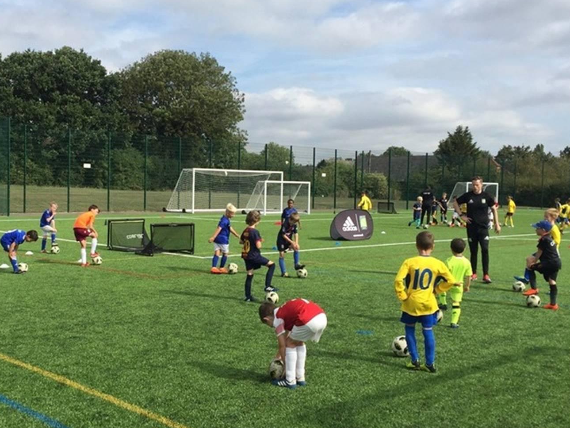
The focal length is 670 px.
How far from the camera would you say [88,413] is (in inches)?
213

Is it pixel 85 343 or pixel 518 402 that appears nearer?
pixel 518 402

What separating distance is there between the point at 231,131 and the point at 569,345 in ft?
213

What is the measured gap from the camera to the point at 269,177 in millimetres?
48543

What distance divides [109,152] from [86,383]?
35.8m

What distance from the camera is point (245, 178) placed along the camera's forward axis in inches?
1799

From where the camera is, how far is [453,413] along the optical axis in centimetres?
576

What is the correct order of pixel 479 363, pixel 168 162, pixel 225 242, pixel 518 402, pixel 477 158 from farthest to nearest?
1. pixel 477 158
2. pixel 168 162
3. pixel 225 242
4. pixel 479 363
5. pixel 518 402

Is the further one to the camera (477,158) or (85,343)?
(477,158)

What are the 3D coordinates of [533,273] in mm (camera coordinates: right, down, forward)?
(4092, 977, 11376)

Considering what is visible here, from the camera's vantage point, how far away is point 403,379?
6.72 m

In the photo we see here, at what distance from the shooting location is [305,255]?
59.8ft

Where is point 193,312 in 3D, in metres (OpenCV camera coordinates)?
(-1.34, 1.45, 9.81)

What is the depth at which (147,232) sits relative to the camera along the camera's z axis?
24340mm

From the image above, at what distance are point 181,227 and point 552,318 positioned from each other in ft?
34.3

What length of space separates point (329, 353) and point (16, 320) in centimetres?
434

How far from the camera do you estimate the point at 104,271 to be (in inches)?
550

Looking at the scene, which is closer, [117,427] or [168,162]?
[117,427]

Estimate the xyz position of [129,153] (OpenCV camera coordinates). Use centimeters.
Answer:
(-984, -383, 4173)

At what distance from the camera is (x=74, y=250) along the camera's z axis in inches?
710

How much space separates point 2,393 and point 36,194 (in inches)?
1321

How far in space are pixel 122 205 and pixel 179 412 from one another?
121ft

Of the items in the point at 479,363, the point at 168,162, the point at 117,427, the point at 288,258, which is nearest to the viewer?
the point at 117,427
